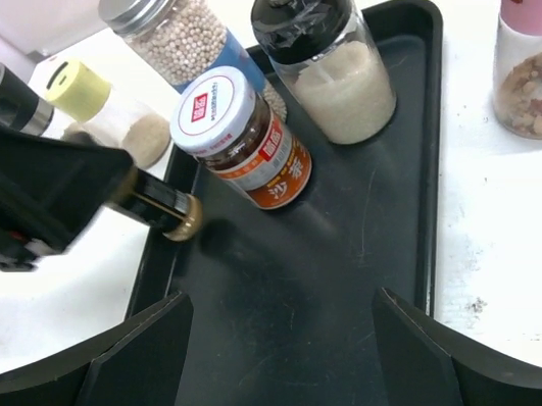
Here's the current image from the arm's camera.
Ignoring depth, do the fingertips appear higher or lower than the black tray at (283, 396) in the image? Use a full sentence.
The fingertips are higher in the image.
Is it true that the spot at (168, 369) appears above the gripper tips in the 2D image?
No.
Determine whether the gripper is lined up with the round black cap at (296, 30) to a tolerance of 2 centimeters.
no
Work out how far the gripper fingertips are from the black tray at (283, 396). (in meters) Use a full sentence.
The gap from the gripper tips to the black tray at (283, 396) is around 0.136 meters.
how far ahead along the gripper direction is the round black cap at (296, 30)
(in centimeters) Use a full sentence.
The remaining forward travel before the fingers are even with the round black cap at (296, 30) is 15.0 centimeters.
